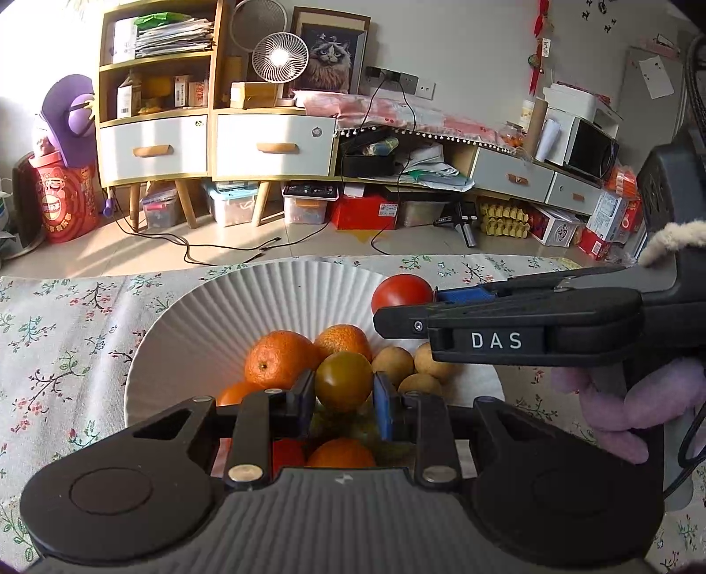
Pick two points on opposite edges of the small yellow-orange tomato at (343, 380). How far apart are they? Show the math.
True size: about 2.8 cm
Edges: (342, 413), (345, 350)
Size in the image = sqrt((345 - 342)^2 + (413 - 350)^2) = 63 px
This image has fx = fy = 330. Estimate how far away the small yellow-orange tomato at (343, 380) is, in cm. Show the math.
Depth = focal length * true size / size in the image = 330 * 2.8 / 63 = 14.7 cm
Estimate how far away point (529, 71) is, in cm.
110.1
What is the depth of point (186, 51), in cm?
64.0
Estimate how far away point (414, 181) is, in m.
1.068
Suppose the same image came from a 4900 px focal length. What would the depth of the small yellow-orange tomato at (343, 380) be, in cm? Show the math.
Depth = focal length * true size / size in the image = 4900 * 2.8 / 63 = 217.8 cm
